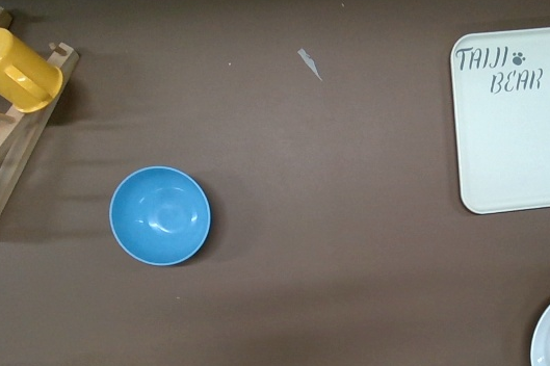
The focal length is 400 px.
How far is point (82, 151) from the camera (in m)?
0.576
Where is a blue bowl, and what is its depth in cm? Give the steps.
Pixel: (160, 209)
Edges: (124, 180), (195, 251)
Size in pixels = sqrt((195 - 124)**2 + (251 - 180)**2) = 100 px
Physical size ~ 13.3 cm
Depth = focal length * physical size / size in pixels = 400 * 13.3 / 100 = 53.2 cm
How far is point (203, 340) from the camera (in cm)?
61.0
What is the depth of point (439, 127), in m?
0.602
